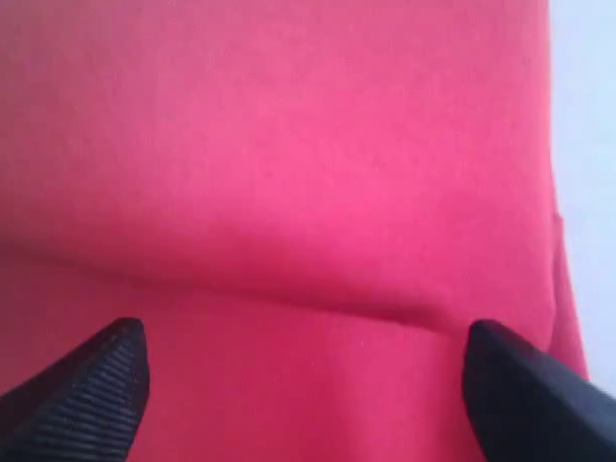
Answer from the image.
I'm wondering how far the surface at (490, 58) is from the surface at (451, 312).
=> My estimate is 92 mm.
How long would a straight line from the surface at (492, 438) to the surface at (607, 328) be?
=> About 117 mm apart.
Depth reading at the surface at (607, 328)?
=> It's roughly 187 mm from the lens.
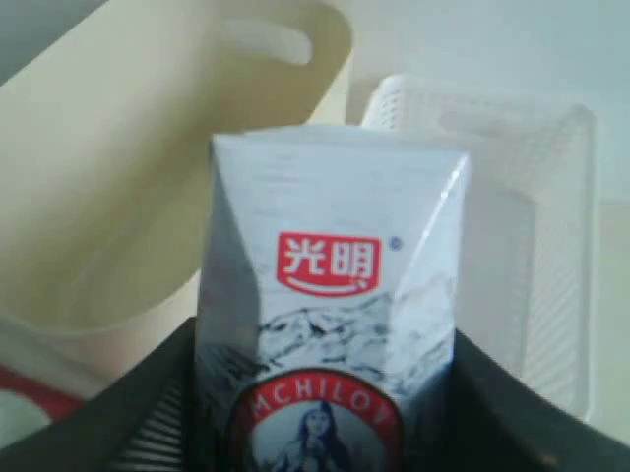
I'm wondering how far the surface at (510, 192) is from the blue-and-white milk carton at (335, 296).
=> My estimate is 346 mm.
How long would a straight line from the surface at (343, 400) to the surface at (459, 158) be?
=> About 45 mm apart.
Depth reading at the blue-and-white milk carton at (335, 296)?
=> It's roughly 81 mm from the lens.
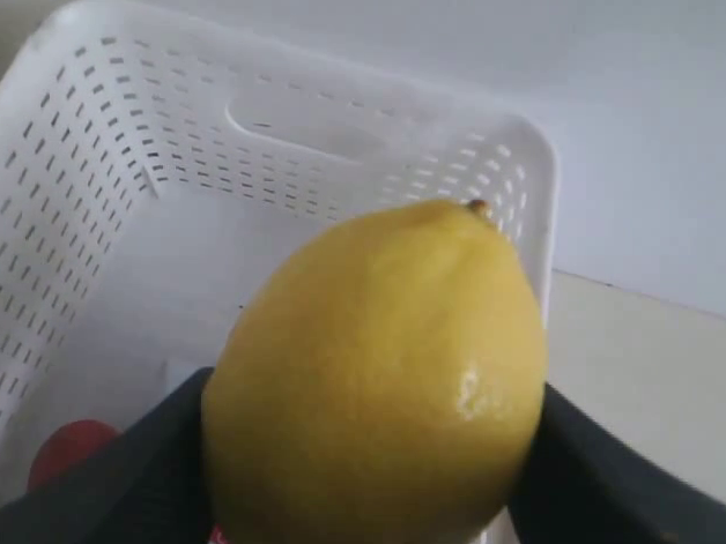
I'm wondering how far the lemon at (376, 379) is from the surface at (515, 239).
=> My estimate is 92 mm.
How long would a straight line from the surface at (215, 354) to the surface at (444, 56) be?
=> About 138 mm apart.
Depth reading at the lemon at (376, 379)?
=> It's roughly 81 mm from the lens.
